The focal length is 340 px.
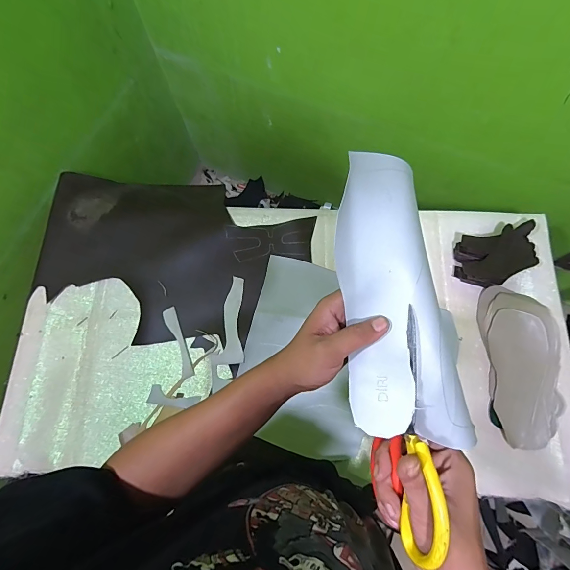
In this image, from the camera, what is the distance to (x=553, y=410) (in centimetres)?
64.4

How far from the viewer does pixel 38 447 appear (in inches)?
27.09

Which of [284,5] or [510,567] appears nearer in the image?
[284,5]

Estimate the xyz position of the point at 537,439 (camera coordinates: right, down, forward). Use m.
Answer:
(0.476, 0.292, 0.636)

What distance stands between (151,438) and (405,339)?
0.289 m

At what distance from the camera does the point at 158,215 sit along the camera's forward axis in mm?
848

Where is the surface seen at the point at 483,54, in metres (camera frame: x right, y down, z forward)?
(0.442, -0.513, 0.752)

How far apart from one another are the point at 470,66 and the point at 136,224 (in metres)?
0.872

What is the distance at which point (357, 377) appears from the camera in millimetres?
308

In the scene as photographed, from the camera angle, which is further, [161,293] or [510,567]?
[510,567]

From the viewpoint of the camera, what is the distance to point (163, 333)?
0.747 meters

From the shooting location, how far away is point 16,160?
82.5 cm

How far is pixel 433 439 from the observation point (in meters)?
0.321

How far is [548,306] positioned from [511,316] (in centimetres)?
10.3

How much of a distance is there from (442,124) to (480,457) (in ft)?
2.570

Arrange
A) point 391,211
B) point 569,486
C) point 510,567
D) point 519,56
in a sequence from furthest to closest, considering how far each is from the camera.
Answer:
point 510,567 > point 519,56 > point 569,486 > point 391,211

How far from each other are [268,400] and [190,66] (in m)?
1.146

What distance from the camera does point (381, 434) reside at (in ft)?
0.956

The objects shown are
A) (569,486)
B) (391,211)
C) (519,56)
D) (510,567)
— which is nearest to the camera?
(391,211)

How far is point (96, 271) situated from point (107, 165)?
1.688ft

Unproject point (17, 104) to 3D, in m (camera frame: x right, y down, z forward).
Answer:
(-0.619, -0.419, 0.782)

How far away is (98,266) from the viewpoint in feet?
2.665

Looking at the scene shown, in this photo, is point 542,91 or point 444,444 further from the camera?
point 542,91
